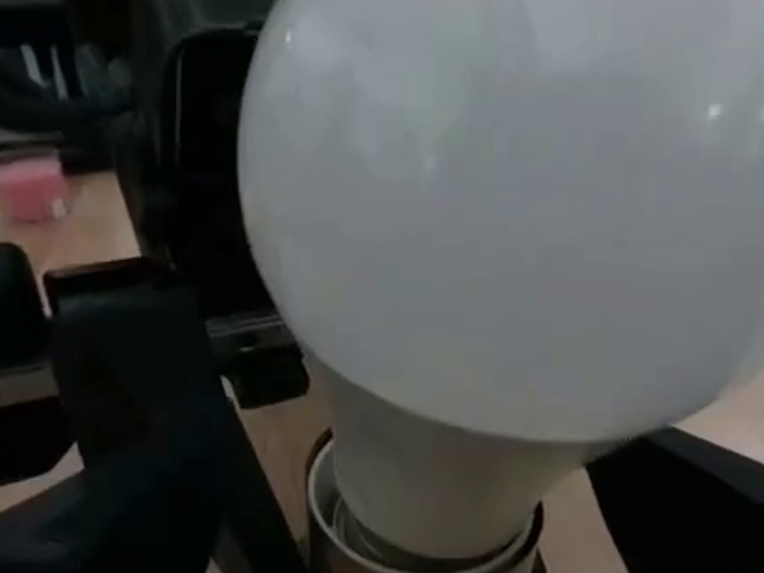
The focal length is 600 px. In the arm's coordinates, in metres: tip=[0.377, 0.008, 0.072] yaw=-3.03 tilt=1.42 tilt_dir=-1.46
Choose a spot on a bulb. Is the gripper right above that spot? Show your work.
Bulb: pixel (557, 160)
Spot straight below the gripper: below the picture
Error right in the picture ≈ 0.009 m
Error up in the picture ≈ -0.035 m, after correcting for the viewing angle (in raw pixels, the point is above the landing spot)
Picture right, in the arm's axes = (cos(yaw), sin(yaw)) = (cos(-3.03), sin(-3.03)) = (-0.994, -0.111)
Picture up, in the arm's axes = (-sin(yaw), cos(yaw)) = (0.111, -0.994)
Move = error right × picture right + error up × picture up = 0.009 × (-0.994, -0.111) + (-0.035) × (0.111, -0.994) = (-0.013, 0.034) m
Target = tip + move = (0.377, 0.008) + (-0.013, 0.034) = (0.364, 0.042) m
Length of the move = √((-0.013)² + 0.034²) = 0.036 m
Lined up (within 0.02 m)? 0.036 ≥ 0.02, so no
